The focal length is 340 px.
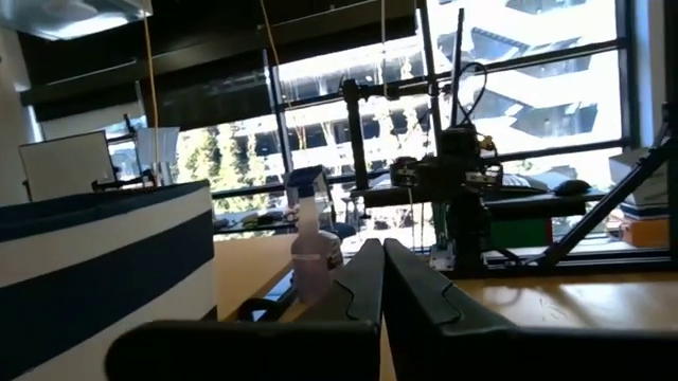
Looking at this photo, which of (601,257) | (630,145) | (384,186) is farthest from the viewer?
(630,145)

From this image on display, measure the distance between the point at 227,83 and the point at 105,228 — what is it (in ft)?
11.461

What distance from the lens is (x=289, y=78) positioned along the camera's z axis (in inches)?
131.32

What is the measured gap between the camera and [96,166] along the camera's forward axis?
113.57 inches

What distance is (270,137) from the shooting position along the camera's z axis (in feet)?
11.406

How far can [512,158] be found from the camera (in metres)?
3.131

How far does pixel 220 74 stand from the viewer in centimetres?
342.9

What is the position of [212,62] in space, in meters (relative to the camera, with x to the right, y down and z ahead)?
(-1.297, -1.316, 3.418)

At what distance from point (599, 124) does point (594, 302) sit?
3.040 m

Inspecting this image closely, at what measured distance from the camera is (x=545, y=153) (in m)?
3.052

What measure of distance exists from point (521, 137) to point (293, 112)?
2.150 metres

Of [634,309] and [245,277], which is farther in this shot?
[245,277]

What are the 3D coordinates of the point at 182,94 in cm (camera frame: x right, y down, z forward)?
(-165.5, -103.6, 354.7)

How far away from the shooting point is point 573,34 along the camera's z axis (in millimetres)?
2783

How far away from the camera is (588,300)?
1.828 ft

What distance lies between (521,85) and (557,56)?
1.118 feet

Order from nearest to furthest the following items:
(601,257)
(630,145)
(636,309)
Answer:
(636,309) < (601,257) < (630,145)

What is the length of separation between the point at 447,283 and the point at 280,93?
3.509 meters

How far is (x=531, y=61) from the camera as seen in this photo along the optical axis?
2942 millimetres

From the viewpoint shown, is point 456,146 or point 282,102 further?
point 282,102

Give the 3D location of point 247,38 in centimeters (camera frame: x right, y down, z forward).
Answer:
(-88.4, -145.8, 319.4)

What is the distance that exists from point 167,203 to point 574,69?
11.426ft

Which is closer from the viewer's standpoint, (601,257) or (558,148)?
(601,257)
